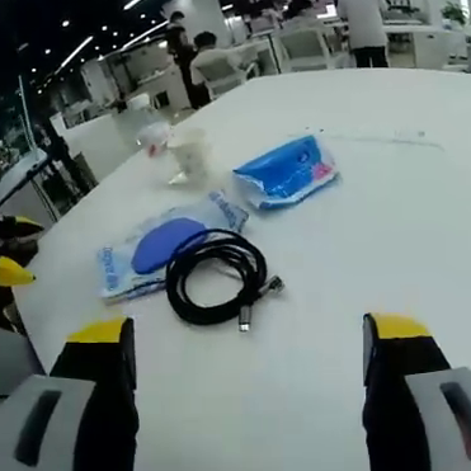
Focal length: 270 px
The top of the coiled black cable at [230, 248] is 0.019m above the table.
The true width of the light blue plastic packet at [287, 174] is 0.079m.
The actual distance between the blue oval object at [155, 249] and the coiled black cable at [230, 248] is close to 0.112m.
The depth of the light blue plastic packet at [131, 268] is 0.324m.
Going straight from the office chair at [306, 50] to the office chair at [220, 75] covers 0.971m.
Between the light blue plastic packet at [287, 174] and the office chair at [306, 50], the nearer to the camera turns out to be the light blue plastic packet.
